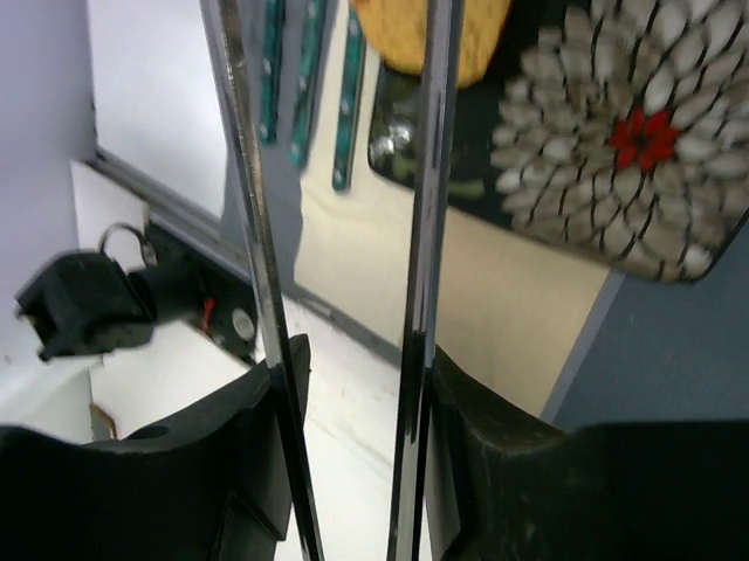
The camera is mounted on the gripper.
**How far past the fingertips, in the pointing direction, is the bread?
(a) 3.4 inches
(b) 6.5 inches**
(b)

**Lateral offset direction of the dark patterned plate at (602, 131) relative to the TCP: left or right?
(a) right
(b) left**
(a)

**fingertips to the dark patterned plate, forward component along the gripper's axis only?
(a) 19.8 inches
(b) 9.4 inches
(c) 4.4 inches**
(c)

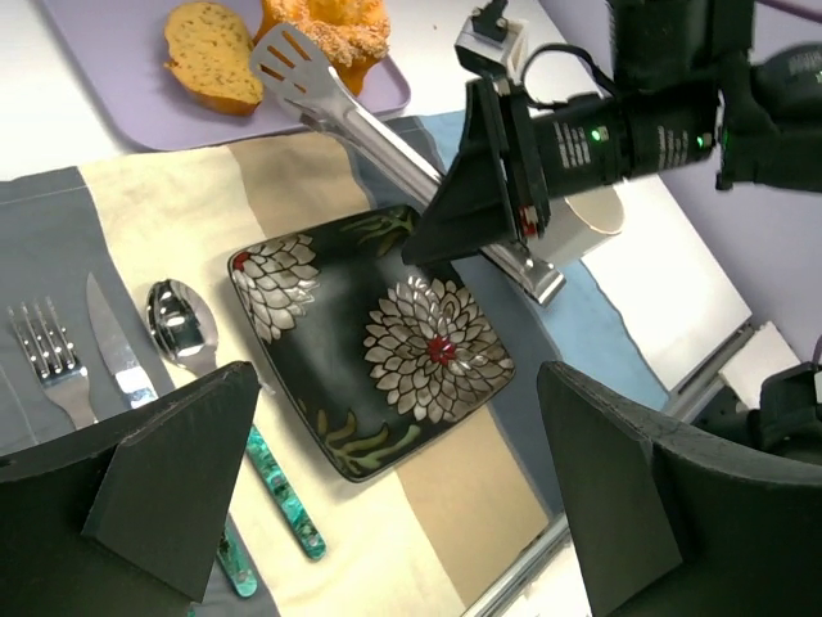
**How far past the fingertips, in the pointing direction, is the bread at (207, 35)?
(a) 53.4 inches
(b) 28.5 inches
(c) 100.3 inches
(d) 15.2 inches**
(d)

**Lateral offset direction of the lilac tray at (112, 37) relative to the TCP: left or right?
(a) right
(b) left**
(b)

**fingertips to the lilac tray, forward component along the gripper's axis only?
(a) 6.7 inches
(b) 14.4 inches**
(b)

